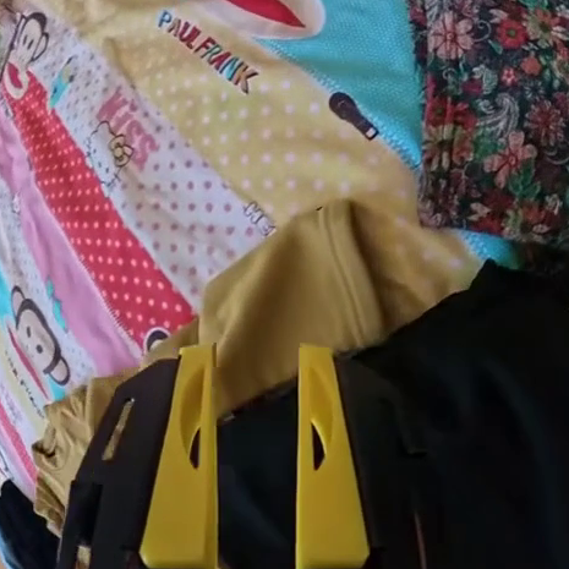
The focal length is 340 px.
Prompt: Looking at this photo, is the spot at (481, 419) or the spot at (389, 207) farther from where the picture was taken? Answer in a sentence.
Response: The spot at (389, 207) is the farther one.

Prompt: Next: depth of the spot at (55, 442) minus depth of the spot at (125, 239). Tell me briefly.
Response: Just about 133 mm.

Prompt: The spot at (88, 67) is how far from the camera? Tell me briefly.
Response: 331 mm or so.

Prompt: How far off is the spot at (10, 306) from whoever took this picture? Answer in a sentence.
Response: It's 472 mm away.

